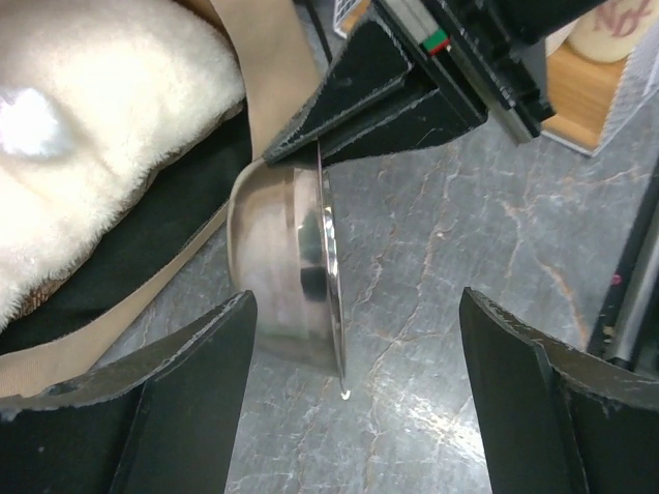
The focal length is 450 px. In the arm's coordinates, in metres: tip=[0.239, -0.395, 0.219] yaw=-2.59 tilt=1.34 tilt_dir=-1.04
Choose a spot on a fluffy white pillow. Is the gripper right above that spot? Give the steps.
Fluffy white pillow: at (79, 156)
Going straight down, the gripper lands at: (337, 392)
Gap right in the picture ≈ -0.175 m
Gap up in the picture ≈ 0.132 m
Picture right, in the arm's axes = (cos(yaw), sin(yaw)) = (cos(-2.59), sin(-2.59)) = (-0.852, -0.524)
Picture up, in the arm's axes = (-sin(yaw), cos(yaw)) = (0.524, -0.852)
Move = gap right × picture right + gap up × picture up = -0.175 × (-0.852, -0.524) + 0.132 × (0.524, -0.852) = (0.218, -0.021) m
Target = tip + move = (0.239, -0.395) + (0.218, -0.021) = (0.457, -0.416) m
Length of the move = √(0.218² + (-0.021)²) = 0.219 m
Lined up (within 0.02 m)? 0.219 ≥ 0.02, so no
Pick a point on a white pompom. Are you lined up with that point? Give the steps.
White pompom: at (23, 121)
Going straight down, the gripper lands at: (337, 392)
Gap right in the picture ≈ -0.181 m
Gap up in the picture ≈ 0.122 m
Picture right, in the arm's axes = (cos(yaw), sin(yaw)) = (cos(-2.59), sin(-2.59)) = (-0.852, -0.524)
Picture up, in the arm's axes = (-sin(yaw), cos(yaw)) = (0.524, -0.852)
Move = gap right × picture right + gap up × picture up = -0.181 × (-0.852, -0.524) + 0.122 × (0.524, -0.852) = (0.218, -0.009) m
Target = tip + move = (0.239, -0.395) + (0.218, -0.009) = (0.457, -0.404) m
Length of the move = √(0.218² + (-0.009)²) = 0.218 m
Lined up (within 0.02 m)? 0.218 ≥ 0.02, so no
